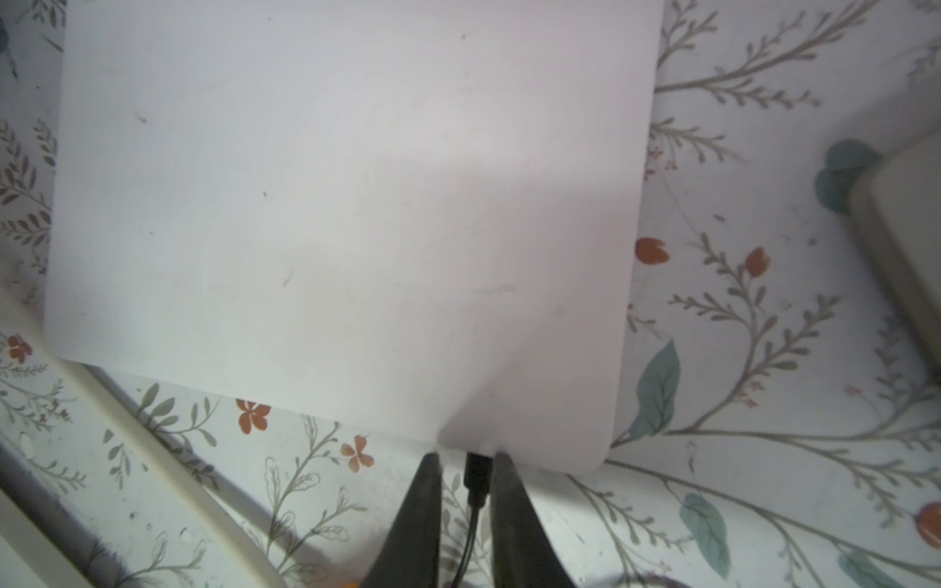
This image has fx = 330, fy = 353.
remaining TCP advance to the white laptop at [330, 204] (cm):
3.6
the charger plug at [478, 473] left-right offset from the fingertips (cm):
0.3 to the right
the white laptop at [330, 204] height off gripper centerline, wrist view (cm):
6.5 up
